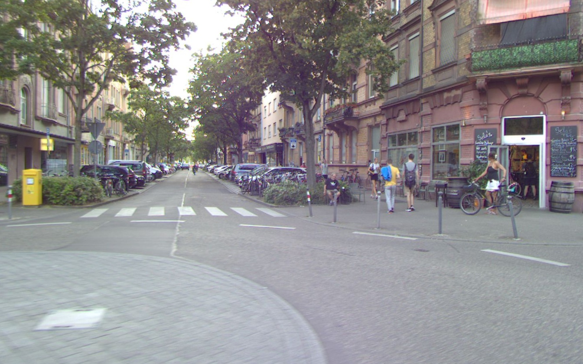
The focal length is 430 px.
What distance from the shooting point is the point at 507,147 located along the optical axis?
1864 cm

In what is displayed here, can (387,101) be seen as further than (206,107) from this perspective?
No

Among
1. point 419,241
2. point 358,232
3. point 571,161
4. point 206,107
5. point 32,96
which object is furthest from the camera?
point 206,107

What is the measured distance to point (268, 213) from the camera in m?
13.9

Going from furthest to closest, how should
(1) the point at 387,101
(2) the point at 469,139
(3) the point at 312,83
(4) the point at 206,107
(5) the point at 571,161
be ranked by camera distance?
(4) the point at 206,107 → (1) the point at 387,101 → (3) the point at 312,83 → (2) the point at 469,139 → (5) the point at 571,161

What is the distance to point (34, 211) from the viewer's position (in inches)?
520

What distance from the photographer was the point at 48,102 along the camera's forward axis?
28.6 meters

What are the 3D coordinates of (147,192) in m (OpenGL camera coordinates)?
(-7.52, -0.55, -21.91)

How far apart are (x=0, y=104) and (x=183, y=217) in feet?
50.2

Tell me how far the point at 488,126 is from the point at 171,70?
42.8 feet

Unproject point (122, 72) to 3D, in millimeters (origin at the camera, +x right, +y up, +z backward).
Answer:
(-7512, 4684, -18399)

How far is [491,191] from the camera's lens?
13.6 metres

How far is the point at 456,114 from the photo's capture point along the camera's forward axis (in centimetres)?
1683

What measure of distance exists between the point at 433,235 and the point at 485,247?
152 cm

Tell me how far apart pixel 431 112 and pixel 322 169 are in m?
9.83

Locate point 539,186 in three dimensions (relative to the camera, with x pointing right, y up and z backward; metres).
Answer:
(8.50, -0.13, -15.20)

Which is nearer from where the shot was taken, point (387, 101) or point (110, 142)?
point (387, 101)

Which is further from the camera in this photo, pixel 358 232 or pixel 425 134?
pixel 425 134

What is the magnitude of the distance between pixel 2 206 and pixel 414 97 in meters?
17.1

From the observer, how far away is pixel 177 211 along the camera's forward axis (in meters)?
13.1

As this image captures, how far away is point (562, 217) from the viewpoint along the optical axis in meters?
12.2

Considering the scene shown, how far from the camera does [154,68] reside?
753 inches

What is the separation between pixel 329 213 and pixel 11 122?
62.8ft
